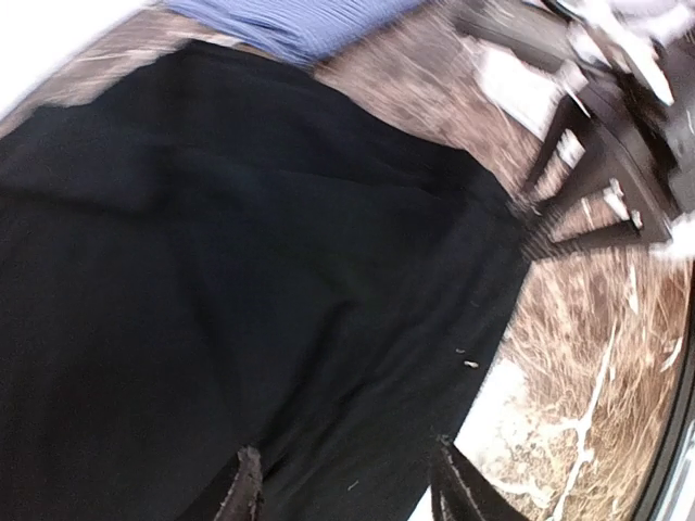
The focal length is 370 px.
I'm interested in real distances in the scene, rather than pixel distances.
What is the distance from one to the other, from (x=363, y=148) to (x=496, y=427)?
22.5 cm

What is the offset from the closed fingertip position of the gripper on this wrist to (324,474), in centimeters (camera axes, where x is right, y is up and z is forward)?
(-1.1, -7.3, 10.6)

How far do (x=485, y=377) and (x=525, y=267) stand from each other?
0.305ft

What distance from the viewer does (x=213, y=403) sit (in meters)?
0.203

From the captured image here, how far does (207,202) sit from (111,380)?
0.444ft

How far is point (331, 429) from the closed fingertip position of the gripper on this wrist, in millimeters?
125

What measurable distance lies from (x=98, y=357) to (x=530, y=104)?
1.410ft

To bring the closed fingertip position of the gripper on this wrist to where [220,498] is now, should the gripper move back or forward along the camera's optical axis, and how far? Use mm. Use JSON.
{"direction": "back", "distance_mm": 28}

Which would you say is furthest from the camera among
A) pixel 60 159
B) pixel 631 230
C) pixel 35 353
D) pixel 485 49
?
pixel 485 49

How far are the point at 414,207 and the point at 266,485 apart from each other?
210mm

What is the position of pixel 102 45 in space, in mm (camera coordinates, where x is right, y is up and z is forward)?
(-240, 221, 282)

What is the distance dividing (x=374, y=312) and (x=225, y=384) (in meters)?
0.103

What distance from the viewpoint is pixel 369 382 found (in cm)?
22.1

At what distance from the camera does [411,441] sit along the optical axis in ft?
0.694

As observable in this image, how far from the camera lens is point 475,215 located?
27.1cm

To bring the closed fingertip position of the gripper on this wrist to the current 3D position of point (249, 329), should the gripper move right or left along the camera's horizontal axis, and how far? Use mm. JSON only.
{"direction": "left", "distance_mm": 57}

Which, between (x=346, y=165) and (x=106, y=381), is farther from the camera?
(x=346, y=165)

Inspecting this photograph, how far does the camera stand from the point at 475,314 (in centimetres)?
24.5

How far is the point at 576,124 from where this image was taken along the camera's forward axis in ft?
0.508

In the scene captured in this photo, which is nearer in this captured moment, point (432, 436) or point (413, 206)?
point (432, 436)

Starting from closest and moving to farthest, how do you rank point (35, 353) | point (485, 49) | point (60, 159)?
1. point (35, 353)
2. point (60, 159)
3. point (485, 49)

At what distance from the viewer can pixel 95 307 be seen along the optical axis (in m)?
0.209

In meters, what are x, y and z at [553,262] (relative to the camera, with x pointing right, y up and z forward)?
(0.180, 0.000, 0.277)

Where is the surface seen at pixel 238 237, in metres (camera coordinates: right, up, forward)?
(-0.065, 0.016, 0.237)

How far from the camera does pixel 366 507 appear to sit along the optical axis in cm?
19.4

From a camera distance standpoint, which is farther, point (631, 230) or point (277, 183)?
point (277, 183)

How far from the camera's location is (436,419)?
0.715 ft
